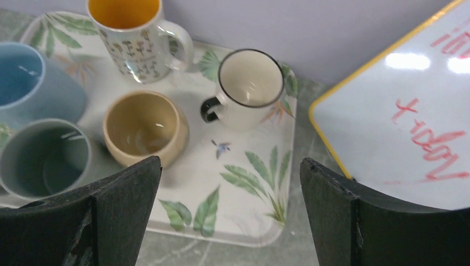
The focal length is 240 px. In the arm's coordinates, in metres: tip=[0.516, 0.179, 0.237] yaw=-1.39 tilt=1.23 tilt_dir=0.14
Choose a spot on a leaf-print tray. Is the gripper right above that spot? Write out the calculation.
Leaf-print tray: at (220, 201)
Spot straight below the gripper: (218, 196)
Error right in the image ≈ 0.005 m
Error up in the image ≈ -0.008 m
Image right, in the arm's axes = (cos(yaw), sin(yaw)) = (cos(-1.39), sin(-1.39)) = (0.180, -0.984)
Image up, in the arm's axes = (-sin(yaw), cos(yaw)) = (0.984, 0.180)
Move = error right * image right + error up * image up = 0.005 * (0.180, -0.984) + (-0.008) * (0.984, 0.180) = (-0.007, -0.006) m
Target = tip + move = (0.516, 0.179) + (-0.007, -0.006) = (0.509, 0.173) m
Length of the move = sqrt((-0.007)^2 + (-0.006)^2) = 0.009 m
Lined up (within 0.02 m)? 0.009 < 0.02, so yes
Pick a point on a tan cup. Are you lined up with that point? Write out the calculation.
Tan cup: at (146, 127)
Spot straight below the gripper: (218, 196)
Error right in the image ≈ -0.110 m
Error up in the image ≈ 0.094 m
Image right, in the arm's axes = (cos(yaw), sin(yaw)) = (cos(-1.39), sin(-1.39)) = (0.180, -0.984)
Image up, in the arm's axes = (-sin(yaw), cos(yaw)) = (0.984, 0.180)
Move = error right * image right + error up * image up = -0.110 * (0.180, -0.984) + 0.094 * (0.984, 0.180) = (0.073, 0.125) m
Target = tip + move = (0.516, 0.179) + (0.073, 0.125) = (0.589, 0.304) m
Length of the move = sqrt(0.073^2 + 0.125^2) = 0.145 m
Lined up (within 0.02 m)? 0.145 >= 0.02, so no
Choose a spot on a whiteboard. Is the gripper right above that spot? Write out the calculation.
Whiteboard: at (391, 118)
Spot straight below the gripper: (218, 196)
Error right in the image ≈ 0.230 m
Error up in the image ≈ 0.098 m
Image right, in the arm's axes = (cos(yaw), sin(yaw)) = (cos(-1.39), sin(-1.39)) = (0.180, -0.984)
Image up, in the arm's axes = (-sin(yaw), cos(yaw)) = (0.984, 0.180)
Move = error right * image right + error up * image up = 0.230 * (0.180, -0.984) + 0.098 * (0.984, 0.180) = (0.138, -0.209) m
Target = tip + move = (0.516, 0.179) + (0.138, -0.209) = (0.654, -0.030) m
Length of the move = sqrt(0.138^2 + (-0.209)^2) = 0.250 m
Lined up (within 0.02 m)? 0.250 >= 0.02, so no
